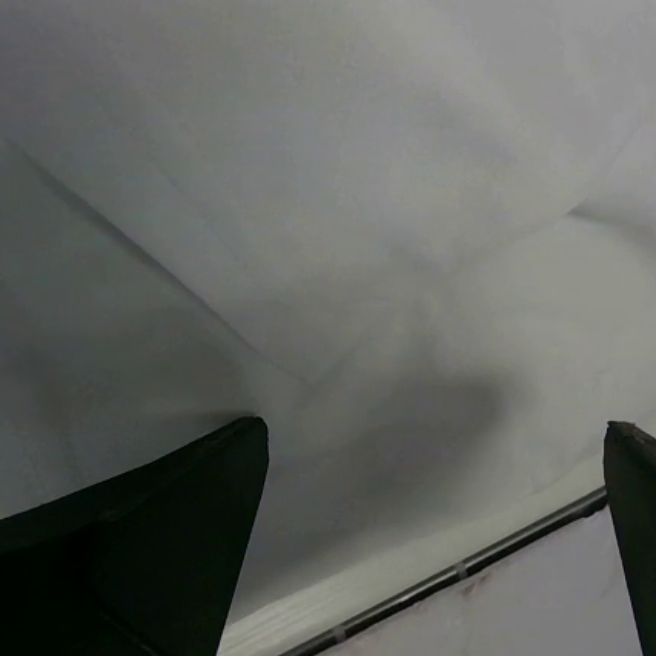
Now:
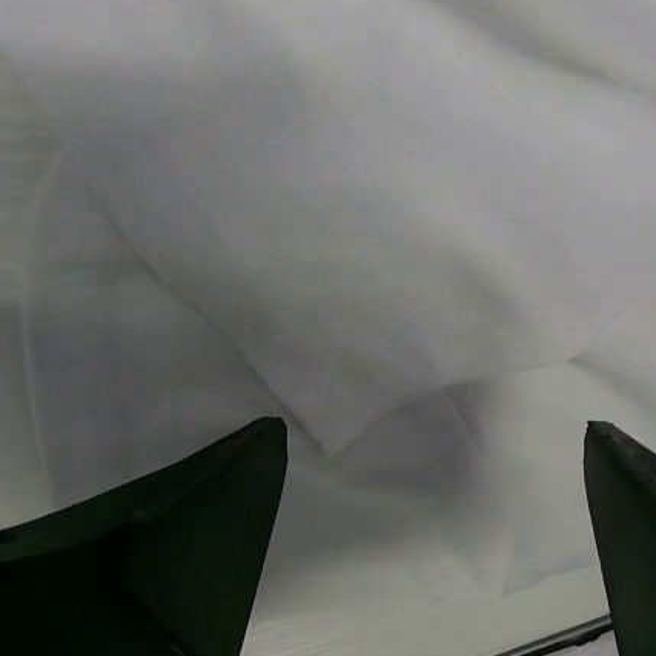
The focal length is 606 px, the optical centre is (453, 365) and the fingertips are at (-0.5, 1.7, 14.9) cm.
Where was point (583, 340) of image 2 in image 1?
[582, 187]
